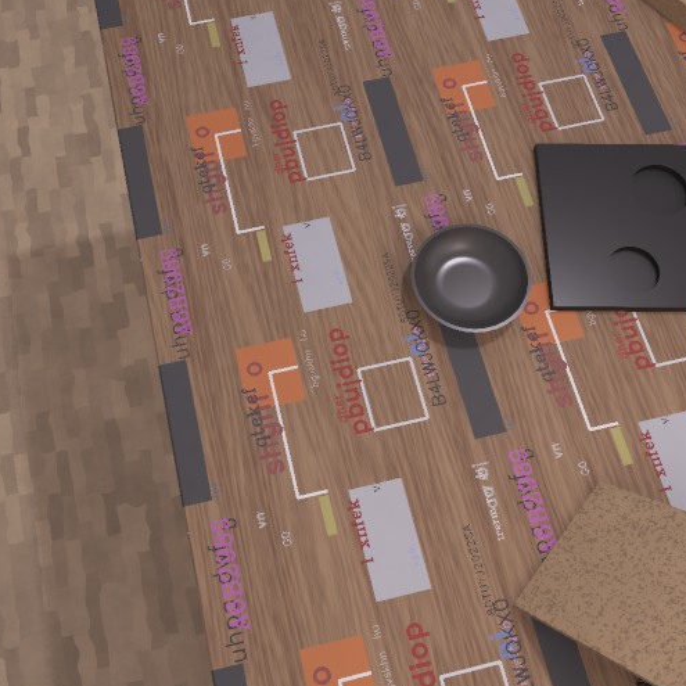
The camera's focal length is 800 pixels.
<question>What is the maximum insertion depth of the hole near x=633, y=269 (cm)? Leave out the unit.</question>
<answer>0.7</answer>
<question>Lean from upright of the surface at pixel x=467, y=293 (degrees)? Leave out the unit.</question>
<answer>90</answer>
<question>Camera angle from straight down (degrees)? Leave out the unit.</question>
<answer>21</answer>
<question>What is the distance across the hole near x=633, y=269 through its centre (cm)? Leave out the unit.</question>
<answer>4.5</answer>
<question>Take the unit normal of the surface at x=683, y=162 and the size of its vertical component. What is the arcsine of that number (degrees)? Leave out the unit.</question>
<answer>90</answer>
